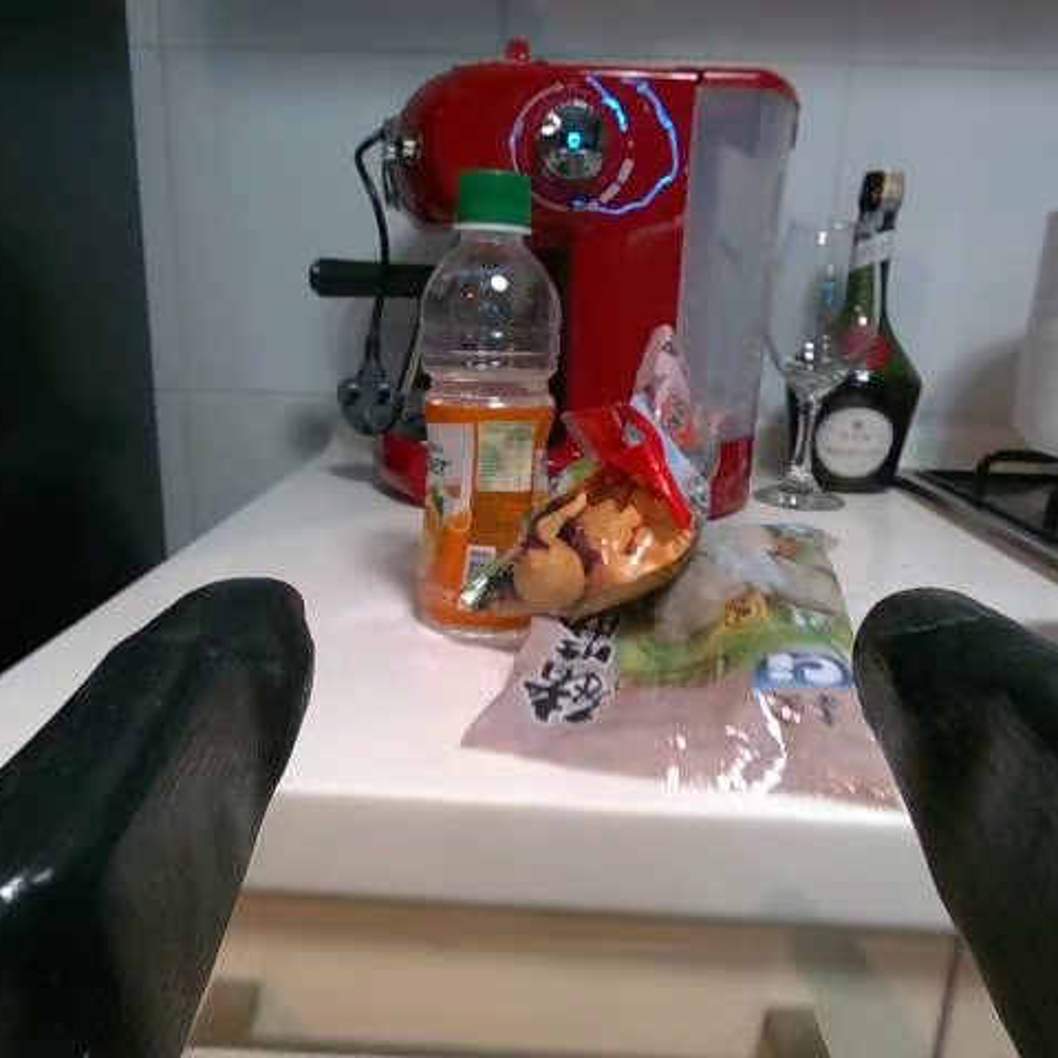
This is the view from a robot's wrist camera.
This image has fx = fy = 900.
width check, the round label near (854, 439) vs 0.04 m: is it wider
Yes.

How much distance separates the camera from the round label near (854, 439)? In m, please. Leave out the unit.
0.71

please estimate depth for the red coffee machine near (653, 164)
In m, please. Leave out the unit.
0.56

